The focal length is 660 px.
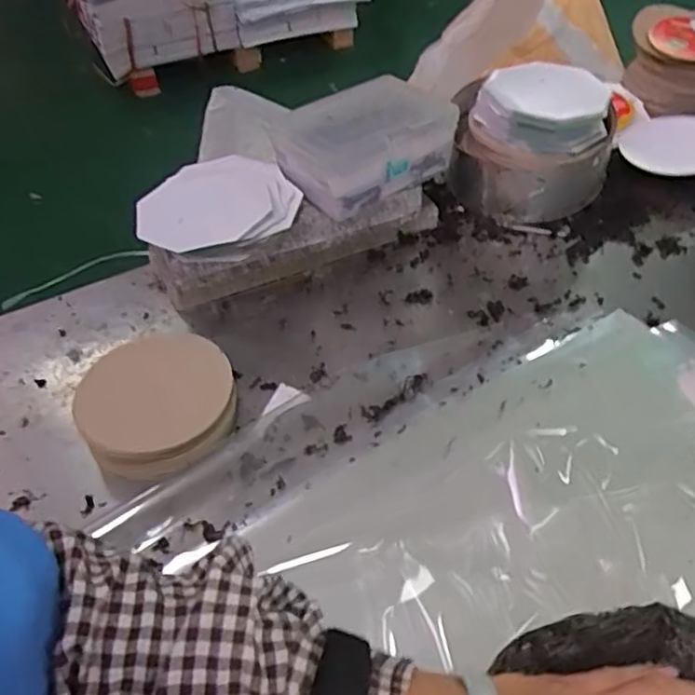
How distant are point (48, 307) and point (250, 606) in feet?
1.72

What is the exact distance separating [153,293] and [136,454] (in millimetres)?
241

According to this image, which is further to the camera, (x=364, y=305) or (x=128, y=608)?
(x=364, y=305)

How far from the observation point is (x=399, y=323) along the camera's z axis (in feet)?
2.35

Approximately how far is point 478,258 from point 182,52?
1.87 metres

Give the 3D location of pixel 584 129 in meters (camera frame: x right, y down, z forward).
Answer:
(0.271, -0.249, 0.757)

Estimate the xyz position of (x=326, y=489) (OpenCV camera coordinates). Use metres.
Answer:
(-0.018, 0.121, 0.565)

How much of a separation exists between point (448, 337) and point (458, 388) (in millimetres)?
78

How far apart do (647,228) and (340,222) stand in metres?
0.39

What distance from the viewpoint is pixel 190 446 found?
1.876 ft

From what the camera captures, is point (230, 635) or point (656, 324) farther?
point (656, 324)

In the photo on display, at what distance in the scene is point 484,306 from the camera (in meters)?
0.73

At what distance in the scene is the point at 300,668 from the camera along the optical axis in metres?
0.33

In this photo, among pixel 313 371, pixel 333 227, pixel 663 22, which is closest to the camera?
pixel 313 371

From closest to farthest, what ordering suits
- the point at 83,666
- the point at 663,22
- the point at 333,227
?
the point at 83,666, the point at 333,227, the point at 663,22

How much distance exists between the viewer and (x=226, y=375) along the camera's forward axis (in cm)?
59.5

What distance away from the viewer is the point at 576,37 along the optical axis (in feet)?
3.71

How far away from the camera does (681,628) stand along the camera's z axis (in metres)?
0.39

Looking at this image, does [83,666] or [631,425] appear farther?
[631,425]

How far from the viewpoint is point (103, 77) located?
90.43 inches

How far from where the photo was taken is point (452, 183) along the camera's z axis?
2.810ft

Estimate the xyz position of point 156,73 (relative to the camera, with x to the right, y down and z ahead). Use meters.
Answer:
(-0.668, -0.963, 2.321)

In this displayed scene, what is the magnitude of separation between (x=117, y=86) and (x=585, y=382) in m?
2.15
